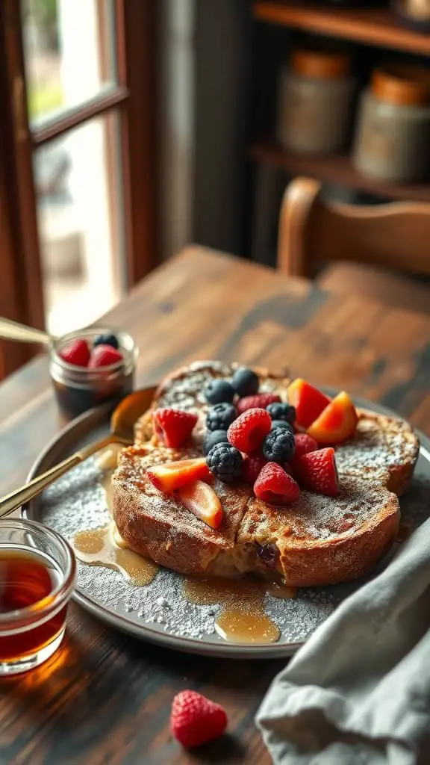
Determine whether the raspberry at [195, 719] or the glass jar with berries at [92, 369] is closer to the camera.
A: the raspberry
B: the glass jar with berries
Answer:
A
the depth at the peach slice at [178, 474]?
A: 47 cm
B: 71 cm
Answer:
B
Tell me how far into the scene the french toast slice at [254, 526] sits, measured from the camera.
A: 69 cm
B: 47 cm
Answer:
A
Tell me if point [369, 655] is beyond 30 cm from the camera.
A: No
B: Yes
Answer:
B
Give me the depth of point [183, 264].
A: 216 cm
B: 473 cm
C: 99 cm
D: 45 cm
Answer:
C
Compared with point [207, 645], is point [145, 403] farther from the camera?
A: No
B: Yes
Answer:
B
